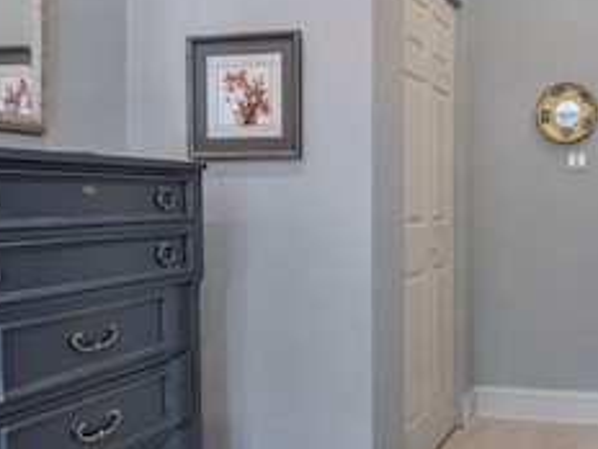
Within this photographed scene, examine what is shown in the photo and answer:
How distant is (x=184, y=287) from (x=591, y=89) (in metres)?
2.29

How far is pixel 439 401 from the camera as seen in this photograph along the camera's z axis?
3.33m

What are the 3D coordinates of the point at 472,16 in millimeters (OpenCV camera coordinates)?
(914, -1077, 3709)

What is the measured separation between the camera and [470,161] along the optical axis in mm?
3712

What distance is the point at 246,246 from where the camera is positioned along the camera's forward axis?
105 inches

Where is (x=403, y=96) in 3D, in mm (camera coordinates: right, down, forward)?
(413, -488, 2794)

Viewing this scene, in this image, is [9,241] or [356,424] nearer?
[9,241]

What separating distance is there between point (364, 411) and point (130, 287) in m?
0.90

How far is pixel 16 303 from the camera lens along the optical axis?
178 cm

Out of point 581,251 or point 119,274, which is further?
point 581,251

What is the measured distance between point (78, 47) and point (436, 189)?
1.53 meters

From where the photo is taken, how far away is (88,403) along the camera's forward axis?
6.50 feet

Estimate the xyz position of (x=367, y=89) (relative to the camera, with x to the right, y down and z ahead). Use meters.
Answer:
(0.24, -0.45, 2.44)

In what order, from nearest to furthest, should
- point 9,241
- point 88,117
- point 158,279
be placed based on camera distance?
point 9,241, point 158,279, point 88,117

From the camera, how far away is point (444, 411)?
11.2 ft

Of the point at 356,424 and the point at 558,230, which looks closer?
the point at 356,424

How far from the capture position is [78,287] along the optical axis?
6.31 feet

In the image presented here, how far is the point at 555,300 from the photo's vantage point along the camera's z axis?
3597 mm

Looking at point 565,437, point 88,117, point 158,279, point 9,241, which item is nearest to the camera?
point 9,241

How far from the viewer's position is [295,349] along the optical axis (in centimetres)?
260

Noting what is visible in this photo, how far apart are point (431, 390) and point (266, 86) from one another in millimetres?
1520

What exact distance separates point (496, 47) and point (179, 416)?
243cm

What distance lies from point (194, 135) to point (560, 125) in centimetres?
186
